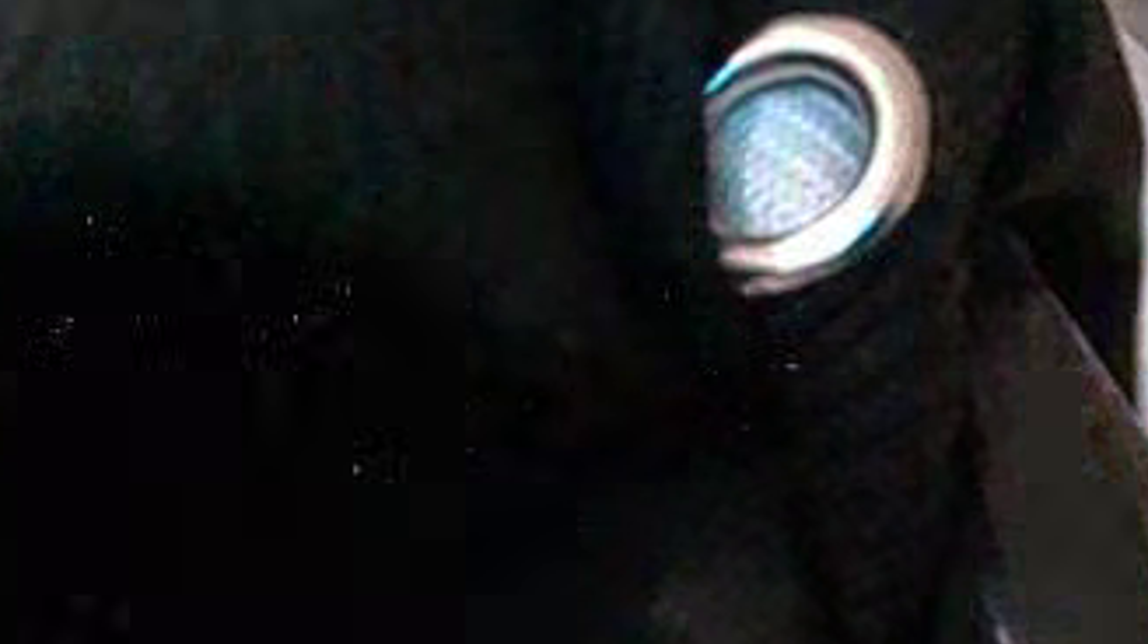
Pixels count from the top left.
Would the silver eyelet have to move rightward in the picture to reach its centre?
No.
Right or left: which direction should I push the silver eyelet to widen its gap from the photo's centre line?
Right.
